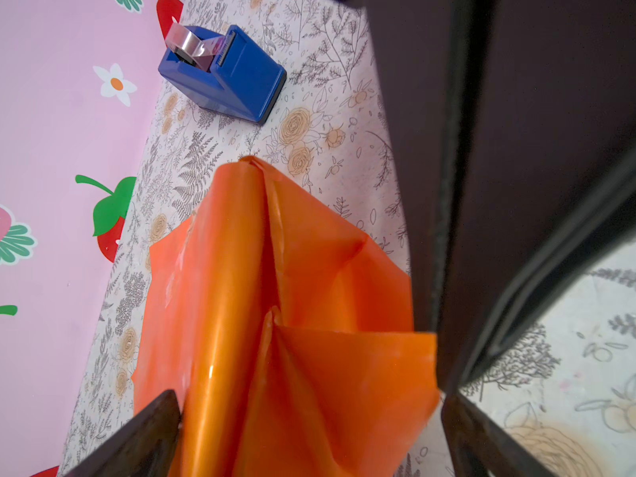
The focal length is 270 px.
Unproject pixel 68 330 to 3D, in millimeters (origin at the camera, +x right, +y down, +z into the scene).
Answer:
(-378, 131, 395)

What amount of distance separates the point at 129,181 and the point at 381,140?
459 millimetres

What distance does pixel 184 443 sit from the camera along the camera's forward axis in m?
0.08

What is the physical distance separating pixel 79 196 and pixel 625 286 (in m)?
0.59

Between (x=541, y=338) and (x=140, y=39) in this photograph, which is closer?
(x=541, y=338)

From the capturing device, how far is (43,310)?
37.6cm

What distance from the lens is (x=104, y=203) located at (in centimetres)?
43.7

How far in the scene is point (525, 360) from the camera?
131mm

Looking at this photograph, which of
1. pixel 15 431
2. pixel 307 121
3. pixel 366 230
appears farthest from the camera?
pixel 15 431

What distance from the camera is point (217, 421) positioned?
0.251ft

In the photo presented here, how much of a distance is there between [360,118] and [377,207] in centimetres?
7.8

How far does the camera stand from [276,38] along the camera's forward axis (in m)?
0.32

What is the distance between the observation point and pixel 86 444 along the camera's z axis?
336 millimetres

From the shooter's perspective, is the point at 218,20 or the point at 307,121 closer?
the point at 307,121

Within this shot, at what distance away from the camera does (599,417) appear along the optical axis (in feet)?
0.37

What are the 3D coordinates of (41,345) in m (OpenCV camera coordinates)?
(-0.395, 0.143, 0.371)

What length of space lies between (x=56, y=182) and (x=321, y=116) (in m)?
0.42
